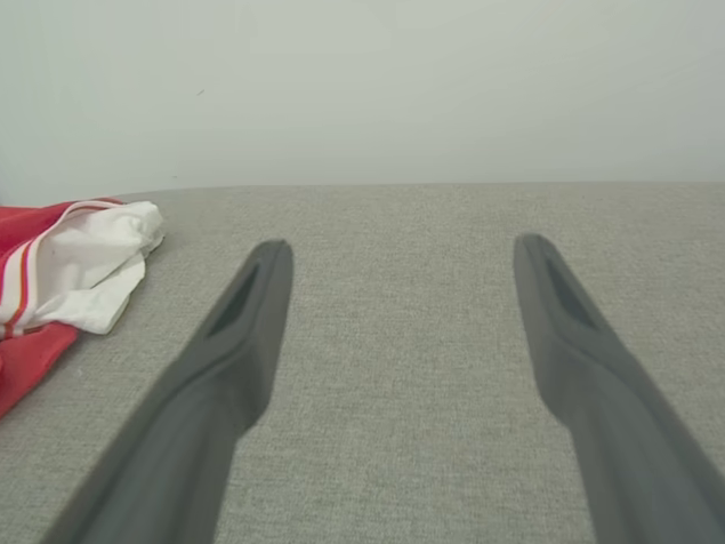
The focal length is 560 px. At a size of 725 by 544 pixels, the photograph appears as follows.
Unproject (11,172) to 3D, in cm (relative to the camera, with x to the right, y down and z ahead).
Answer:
(-47.7, -13.8, 79.9)

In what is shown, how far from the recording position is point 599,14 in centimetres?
53.6

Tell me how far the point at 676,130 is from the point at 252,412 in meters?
0.649

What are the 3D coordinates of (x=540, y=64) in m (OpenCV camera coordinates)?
(0.194, -0.228, 0.576)

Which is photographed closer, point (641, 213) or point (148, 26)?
point (641, 213)

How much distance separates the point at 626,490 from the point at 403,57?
23.81 inches

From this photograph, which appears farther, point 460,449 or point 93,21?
point 93,21

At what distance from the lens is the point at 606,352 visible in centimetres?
7.4

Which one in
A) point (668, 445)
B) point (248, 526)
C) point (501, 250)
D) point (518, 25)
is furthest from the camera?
point (518, 25)

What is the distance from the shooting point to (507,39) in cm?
57.0

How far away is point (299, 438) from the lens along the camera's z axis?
0.261 metres

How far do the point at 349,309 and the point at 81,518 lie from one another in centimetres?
26.9

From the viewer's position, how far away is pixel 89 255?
378 mm

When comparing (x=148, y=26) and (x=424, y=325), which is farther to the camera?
(x=148, y=26)

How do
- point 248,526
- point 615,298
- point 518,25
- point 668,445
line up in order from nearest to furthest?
point 668,445 < point 248,526 < point 615,298 < point 518,25

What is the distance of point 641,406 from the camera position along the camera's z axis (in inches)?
2.59

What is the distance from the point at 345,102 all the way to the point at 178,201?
0.237 metres

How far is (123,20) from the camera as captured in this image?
644 millimetres

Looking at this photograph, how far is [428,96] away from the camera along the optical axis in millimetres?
622

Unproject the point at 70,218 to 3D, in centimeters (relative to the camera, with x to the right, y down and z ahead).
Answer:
(-19.2, -3.6, 38.6)

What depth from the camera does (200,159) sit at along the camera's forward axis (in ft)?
2.387

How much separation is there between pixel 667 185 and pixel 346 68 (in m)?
0.370
